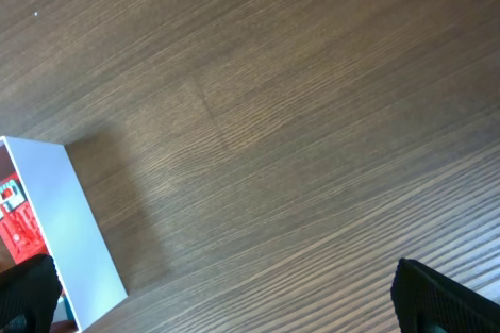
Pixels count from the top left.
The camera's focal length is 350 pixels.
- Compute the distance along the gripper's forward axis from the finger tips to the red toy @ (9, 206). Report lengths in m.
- approx. 0.207 metres
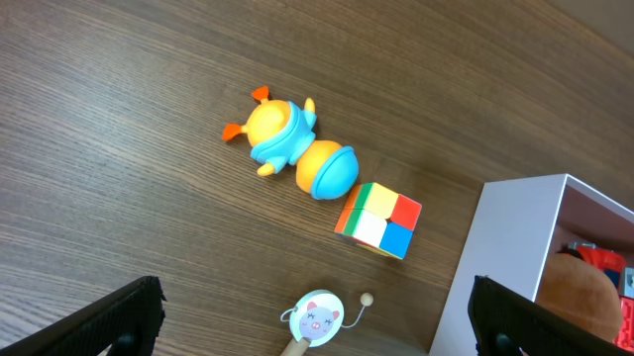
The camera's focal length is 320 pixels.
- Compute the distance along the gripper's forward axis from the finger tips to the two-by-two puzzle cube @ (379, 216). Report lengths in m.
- approx. 0.154 metres
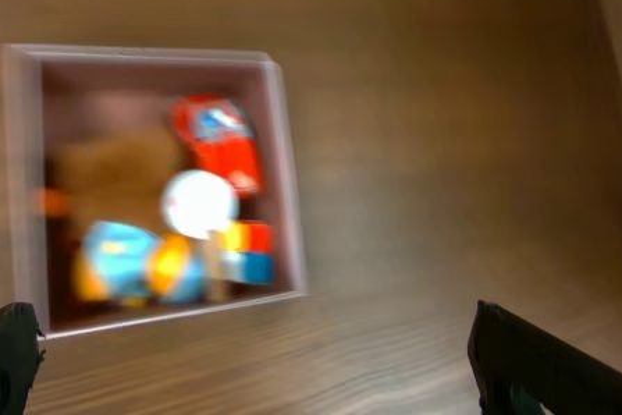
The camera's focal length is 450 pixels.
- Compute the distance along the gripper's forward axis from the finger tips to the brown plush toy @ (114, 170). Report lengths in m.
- approx. 0.255 metres
